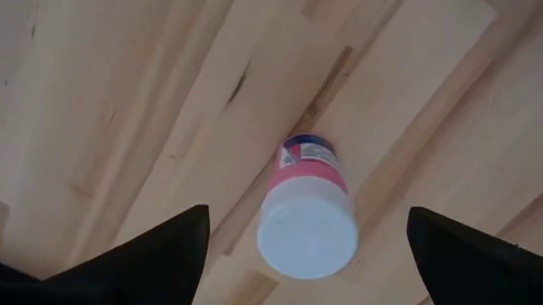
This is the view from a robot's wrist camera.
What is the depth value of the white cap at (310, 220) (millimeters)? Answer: 117 millimeters
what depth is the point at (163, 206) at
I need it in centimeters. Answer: 21.3 centimeters
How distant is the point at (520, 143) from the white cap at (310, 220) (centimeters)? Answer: 14.2 centimeters
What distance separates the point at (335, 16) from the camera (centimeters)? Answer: 16.4 centimeters
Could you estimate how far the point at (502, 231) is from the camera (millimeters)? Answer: 197 millimeters
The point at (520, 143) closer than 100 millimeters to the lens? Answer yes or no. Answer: No
